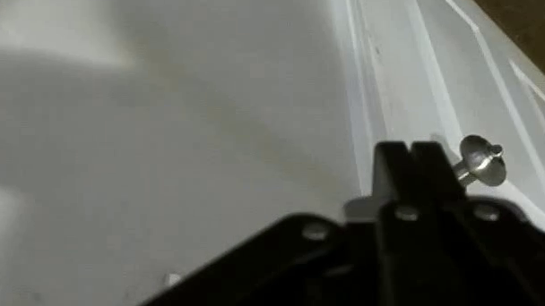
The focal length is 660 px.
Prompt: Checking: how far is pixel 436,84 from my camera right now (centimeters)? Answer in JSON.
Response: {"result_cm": 83.9}

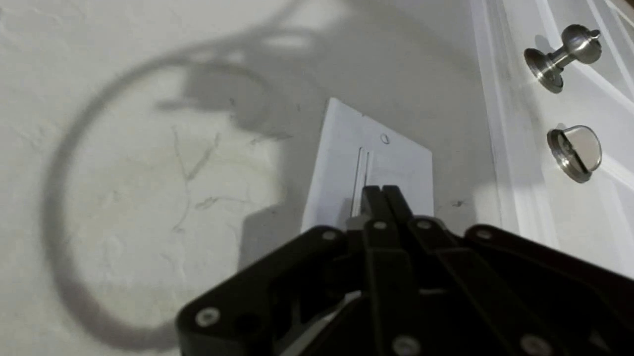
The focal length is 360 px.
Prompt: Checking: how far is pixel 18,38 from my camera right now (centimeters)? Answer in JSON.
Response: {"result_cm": 14.5}

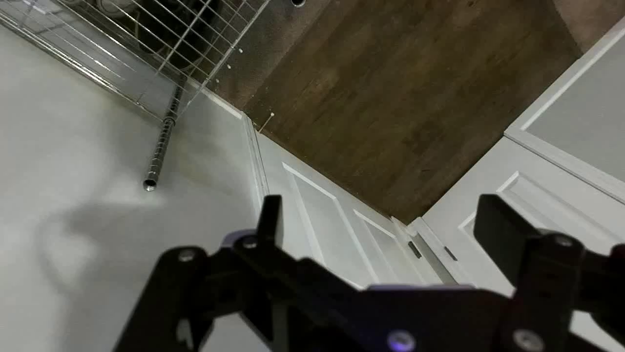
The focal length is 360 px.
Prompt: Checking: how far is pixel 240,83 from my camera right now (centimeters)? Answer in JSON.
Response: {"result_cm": 149.4}

